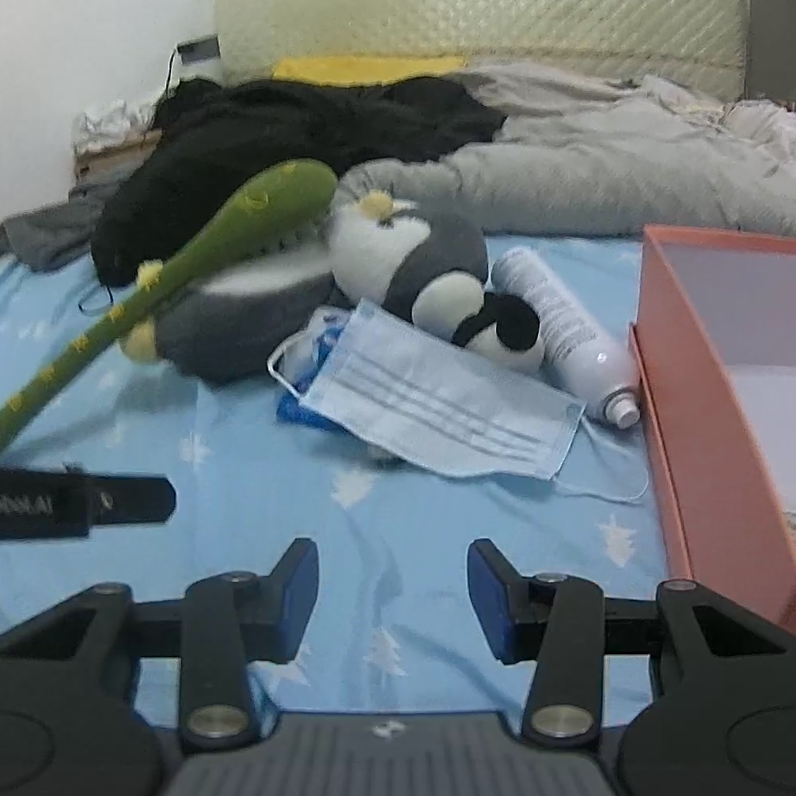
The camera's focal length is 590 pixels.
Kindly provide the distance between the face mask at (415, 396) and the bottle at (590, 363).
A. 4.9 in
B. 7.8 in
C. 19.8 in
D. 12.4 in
A. 4.9 in
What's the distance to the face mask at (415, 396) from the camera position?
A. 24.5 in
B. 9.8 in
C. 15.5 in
C. 15.5 in
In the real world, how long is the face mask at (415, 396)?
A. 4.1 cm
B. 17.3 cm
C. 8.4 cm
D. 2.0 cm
B. 17.3 cm
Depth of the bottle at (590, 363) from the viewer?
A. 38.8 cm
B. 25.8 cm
A. 38.8 cm
